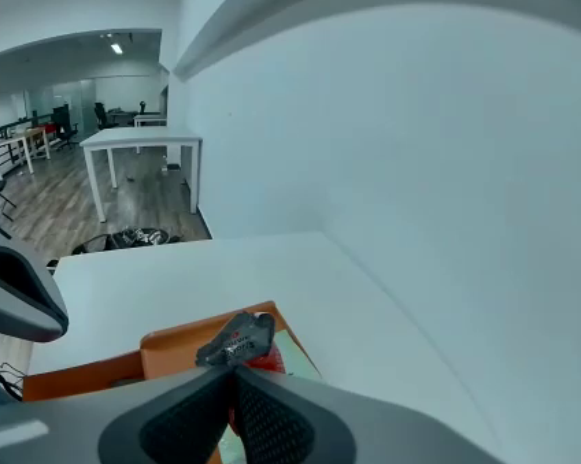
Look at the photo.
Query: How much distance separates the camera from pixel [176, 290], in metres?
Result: 0.264 metres
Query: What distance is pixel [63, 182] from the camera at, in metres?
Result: 1.873 metres
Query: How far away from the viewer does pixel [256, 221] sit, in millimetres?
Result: 886 millimetres
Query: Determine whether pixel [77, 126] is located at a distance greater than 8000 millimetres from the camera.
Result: No
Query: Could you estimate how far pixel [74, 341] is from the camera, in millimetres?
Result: 141 millimetres
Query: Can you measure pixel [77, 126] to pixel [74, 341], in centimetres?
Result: 661.4 centimetres
